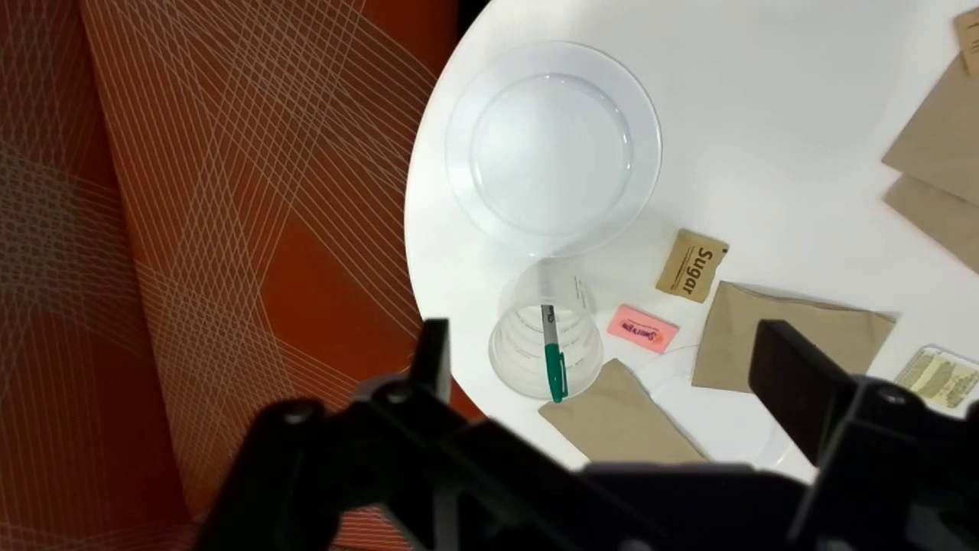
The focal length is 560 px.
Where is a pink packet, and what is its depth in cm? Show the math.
Position in the image: (633, 326)
Edge pixels: (612, 317), (670, 341)
Span in pixels = sqrt((670 - 612)^2 + (341 - 317)^2) = 63 px
Real span ≈ 6.2 cm
Distance = focal length * real span / span in pixels = 560 * 6.2 / 63 = 55.1 cm
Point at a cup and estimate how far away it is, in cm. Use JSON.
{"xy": [548, 284], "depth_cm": 50.3}
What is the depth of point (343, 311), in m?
0.955
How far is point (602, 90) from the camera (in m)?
0.470
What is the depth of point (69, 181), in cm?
84.2
